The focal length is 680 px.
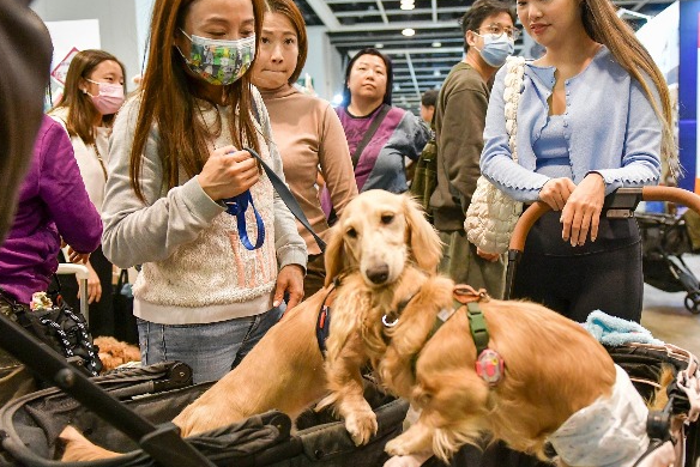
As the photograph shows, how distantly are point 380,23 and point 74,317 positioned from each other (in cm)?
1253

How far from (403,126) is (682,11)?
23.1ft

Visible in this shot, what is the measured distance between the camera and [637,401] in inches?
44.4

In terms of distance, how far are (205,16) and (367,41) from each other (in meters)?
13.8

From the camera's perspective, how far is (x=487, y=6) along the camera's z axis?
318cm

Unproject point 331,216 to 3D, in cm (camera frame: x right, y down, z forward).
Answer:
(-8, -7, 280)

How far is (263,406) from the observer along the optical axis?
1.33 m

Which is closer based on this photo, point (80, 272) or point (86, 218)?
point (86, 218)

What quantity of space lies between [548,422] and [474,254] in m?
1.88

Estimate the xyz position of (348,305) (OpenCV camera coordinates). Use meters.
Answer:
(0.00, 0.14, 1.28)

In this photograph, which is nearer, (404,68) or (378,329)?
(378,329)

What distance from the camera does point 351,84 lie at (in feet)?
11.0

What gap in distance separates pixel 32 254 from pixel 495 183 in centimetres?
138

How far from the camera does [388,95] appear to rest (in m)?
3.47

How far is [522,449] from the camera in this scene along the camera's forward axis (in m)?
1.20

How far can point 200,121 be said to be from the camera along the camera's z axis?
1477mm

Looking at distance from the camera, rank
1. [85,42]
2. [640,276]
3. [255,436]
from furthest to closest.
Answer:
[85,42]
[640,276]
[255,436]

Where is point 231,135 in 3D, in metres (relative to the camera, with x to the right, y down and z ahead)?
(-0.26, -0.22, 1.51)

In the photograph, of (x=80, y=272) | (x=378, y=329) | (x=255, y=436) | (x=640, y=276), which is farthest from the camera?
(x=80, y=272)

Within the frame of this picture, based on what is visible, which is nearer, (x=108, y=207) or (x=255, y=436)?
(x=255, y=436)

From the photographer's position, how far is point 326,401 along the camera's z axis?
4.35 ft

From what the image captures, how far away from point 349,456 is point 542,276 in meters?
0.75

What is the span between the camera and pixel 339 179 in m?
2.17
